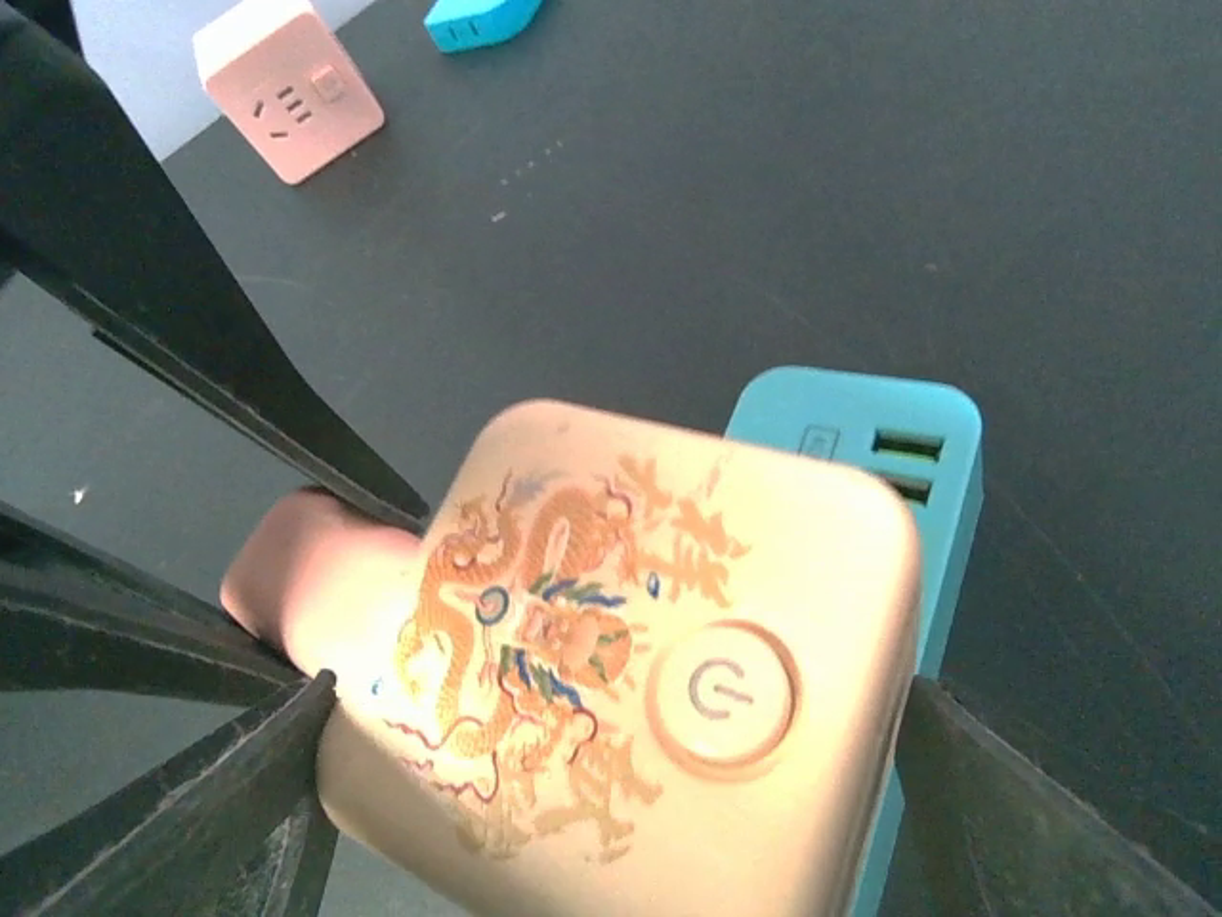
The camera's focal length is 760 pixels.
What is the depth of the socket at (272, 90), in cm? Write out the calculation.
Physical span: about 6.0 cm
Endpoints: (231, 120), (341, 43)
Span in the image = sqrt((341 - 231)^2 + (120 - 43)^2) = 134 px
Distance = focal length * physical span / span in the image = 760 * 6.0 / 134 = 34.0 cm
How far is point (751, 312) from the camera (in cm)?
21.6
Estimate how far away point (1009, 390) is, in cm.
17.5
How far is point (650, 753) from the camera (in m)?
0.070
